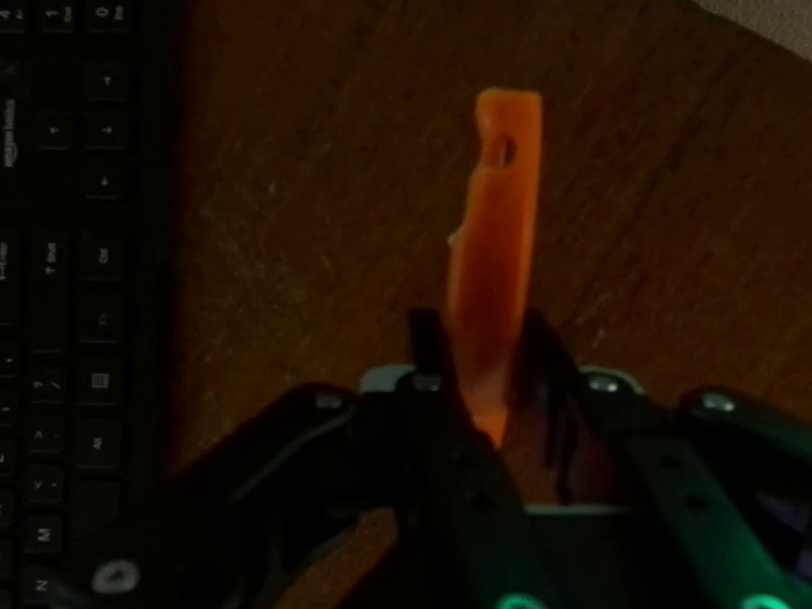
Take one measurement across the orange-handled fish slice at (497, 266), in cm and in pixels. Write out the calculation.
Physical size ≈ 1.8 cm
Endpoints: (451, 261), (529, 270)
Size in pixels = √((529 - 451)² + (270 - 261)²) = 79 px
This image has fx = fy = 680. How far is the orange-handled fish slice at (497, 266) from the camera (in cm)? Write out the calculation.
Distance from the camera = focal length × physical size / size in pixels = 680 × 1.8 / 79 = 15.5 cm
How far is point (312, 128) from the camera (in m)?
0.271
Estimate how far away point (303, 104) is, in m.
0.272
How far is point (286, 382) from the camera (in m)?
0.270
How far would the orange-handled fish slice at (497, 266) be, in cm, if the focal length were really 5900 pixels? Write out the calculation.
Distance from the camera = focal length × physical size / size in pixels = 5900 × 1.8 / 79 = 134.4 cm
